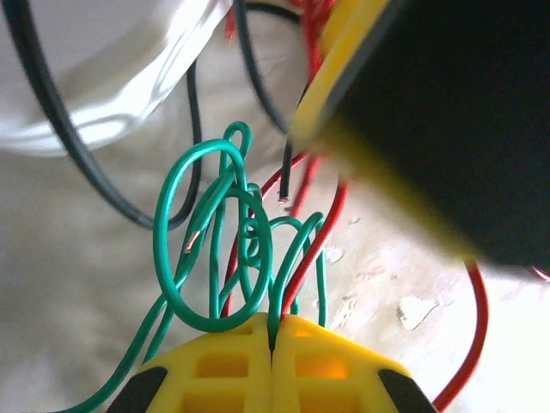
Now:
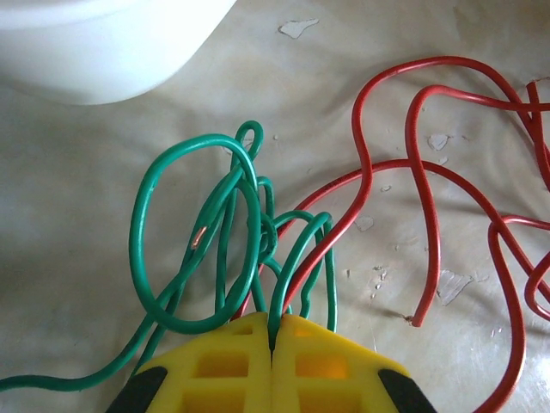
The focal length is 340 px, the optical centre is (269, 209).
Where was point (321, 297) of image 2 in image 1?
hidden
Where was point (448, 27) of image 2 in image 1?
hidden
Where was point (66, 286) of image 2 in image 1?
[43, 329]
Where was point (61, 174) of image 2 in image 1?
[35, 219]
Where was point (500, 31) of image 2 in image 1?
hidden
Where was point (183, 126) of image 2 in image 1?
[155, 167]
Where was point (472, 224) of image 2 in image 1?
[437, 251]
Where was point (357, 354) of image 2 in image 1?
on the gripper
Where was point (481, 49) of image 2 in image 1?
hidden
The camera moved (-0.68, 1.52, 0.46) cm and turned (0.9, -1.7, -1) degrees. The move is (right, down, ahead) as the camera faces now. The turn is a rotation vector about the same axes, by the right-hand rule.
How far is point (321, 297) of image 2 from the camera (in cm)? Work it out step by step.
Match in image 1: hidden, so can't triangulate
Depth ≈ 12.0 cm
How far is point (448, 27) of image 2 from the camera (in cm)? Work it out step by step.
Match in image 1: hidden, so can't triangulate
Depth ≈ 14.2 cm
